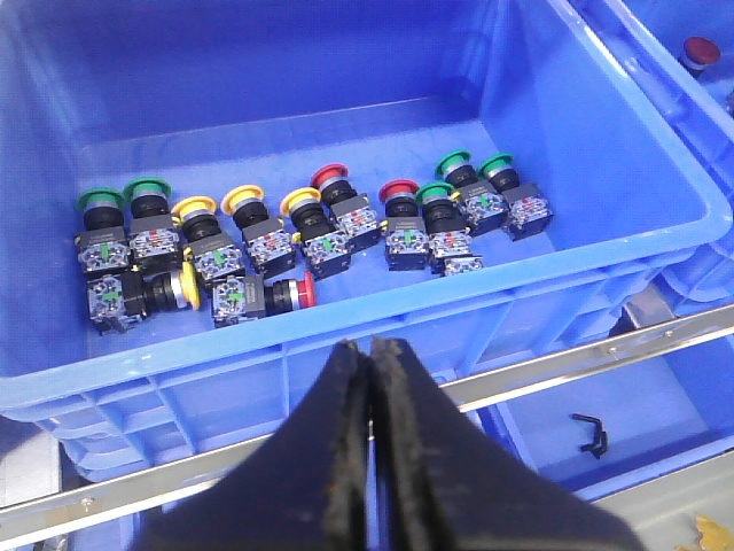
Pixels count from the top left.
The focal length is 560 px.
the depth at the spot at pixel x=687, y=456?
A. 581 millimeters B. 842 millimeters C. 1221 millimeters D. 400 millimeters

B.

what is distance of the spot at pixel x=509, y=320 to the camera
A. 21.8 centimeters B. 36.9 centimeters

B.

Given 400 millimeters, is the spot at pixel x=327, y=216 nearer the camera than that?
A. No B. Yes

A.

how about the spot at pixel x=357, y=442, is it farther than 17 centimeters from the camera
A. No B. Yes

A.

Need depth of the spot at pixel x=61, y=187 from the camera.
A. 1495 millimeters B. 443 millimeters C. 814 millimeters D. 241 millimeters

B.

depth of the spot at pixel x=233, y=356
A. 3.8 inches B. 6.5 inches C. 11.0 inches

C.

